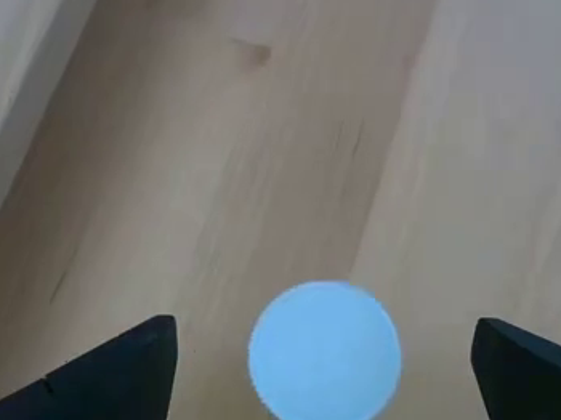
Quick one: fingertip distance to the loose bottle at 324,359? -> 1.9cm
